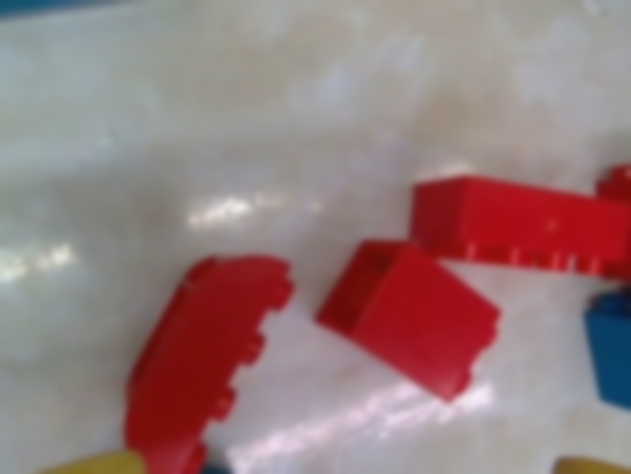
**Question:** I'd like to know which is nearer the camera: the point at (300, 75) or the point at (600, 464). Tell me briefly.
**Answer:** The nearer one is the point at (600, 464).

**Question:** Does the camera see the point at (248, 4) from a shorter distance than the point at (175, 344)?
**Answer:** nope

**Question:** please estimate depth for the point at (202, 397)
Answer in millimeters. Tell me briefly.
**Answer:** Looks like 134 mm.

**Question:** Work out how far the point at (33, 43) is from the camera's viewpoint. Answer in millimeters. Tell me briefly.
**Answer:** Looks like 152 mm.

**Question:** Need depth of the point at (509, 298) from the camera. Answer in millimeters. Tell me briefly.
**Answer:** Depth: 197 mm.

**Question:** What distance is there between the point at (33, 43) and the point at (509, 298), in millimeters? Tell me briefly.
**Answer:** About 168 mm, straight-line.

